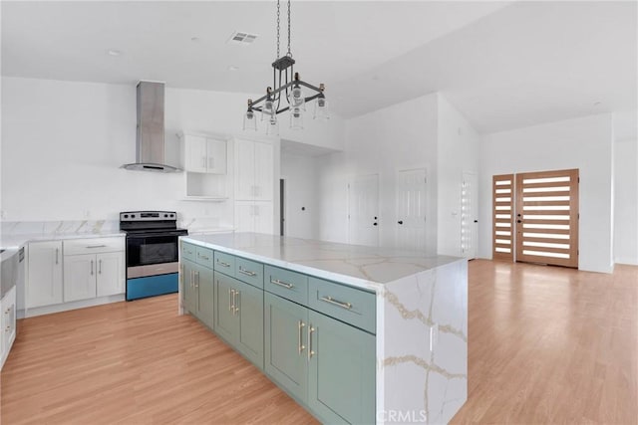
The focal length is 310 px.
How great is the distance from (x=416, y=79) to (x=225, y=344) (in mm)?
4868

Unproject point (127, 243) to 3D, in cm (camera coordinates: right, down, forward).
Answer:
(-248, 40, 397)

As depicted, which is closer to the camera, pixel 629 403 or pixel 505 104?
pixel 629 403

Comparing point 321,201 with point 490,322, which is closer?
point 490,322

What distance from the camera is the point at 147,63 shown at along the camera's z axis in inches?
153

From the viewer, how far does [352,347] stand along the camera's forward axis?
1417mm

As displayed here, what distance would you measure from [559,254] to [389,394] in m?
7.04

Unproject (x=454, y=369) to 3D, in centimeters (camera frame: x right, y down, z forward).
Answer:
(77, 90, 175)

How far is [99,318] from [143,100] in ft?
9.79

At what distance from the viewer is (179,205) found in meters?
4.90

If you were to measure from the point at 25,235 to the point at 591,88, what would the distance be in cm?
835

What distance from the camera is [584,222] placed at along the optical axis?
6125 millimetres

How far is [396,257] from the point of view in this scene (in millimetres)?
1902

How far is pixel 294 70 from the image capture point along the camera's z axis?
4.48 m

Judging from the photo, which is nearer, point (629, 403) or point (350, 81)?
point (629, 403)

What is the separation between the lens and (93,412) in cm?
181

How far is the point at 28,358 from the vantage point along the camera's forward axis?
2465 mm

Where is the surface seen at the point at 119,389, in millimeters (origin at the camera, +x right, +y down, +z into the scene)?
(-1331, 1182, 2041)

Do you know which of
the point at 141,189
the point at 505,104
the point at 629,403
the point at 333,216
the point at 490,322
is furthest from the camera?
the point at 333,216

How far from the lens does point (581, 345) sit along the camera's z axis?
265 centimetres

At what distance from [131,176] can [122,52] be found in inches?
68.0

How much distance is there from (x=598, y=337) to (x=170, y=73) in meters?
5.74

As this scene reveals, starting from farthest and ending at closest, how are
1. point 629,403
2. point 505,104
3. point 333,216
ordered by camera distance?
1. point 333,216
2. point 505,104
3. point 629,403
